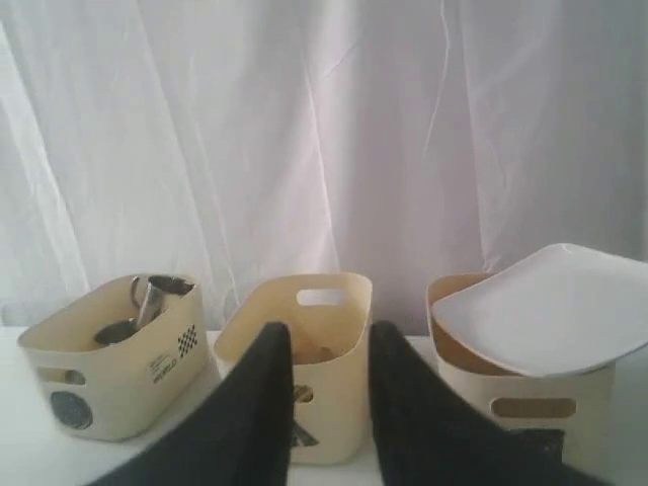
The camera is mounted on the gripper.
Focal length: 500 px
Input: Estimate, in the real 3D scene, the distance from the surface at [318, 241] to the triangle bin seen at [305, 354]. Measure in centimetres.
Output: 19.8 cm
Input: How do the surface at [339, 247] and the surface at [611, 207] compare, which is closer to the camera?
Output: the surface at [611, 207]
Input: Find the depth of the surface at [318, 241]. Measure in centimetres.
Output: 88.1 cm
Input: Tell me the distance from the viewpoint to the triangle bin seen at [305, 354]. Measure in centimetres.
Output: 79.1 cm
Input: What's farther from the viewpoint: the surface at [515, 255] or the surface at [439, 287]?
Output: the surface at [515, 255]
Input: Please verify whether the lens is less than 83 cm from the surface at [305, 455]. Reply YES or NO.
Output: YES
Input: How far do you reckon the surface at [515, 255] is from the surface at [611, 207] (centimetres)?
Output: 15.3 cm
